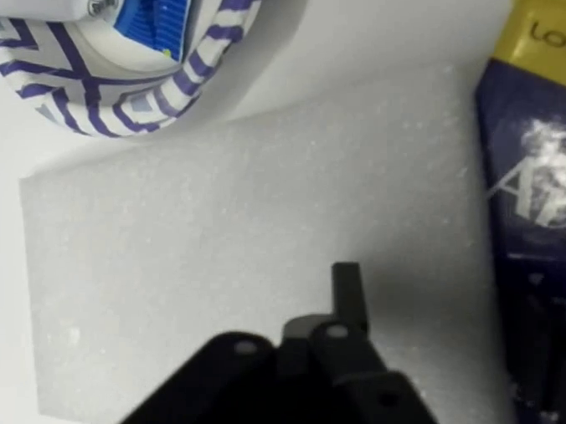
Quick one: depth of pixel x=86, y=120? 24.5 cm.
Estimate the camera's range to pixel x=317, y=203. 19.1 cm.
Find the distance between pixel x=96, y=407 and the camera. 27.3 cm.
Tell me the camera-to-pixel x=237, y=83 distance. 24.9 cm.
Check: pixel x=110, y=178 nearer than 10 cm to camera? No.
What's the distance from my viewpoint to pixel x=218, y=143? 21.8 cm.
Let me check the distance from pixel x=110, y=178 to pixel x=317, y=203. 10.7 cm.
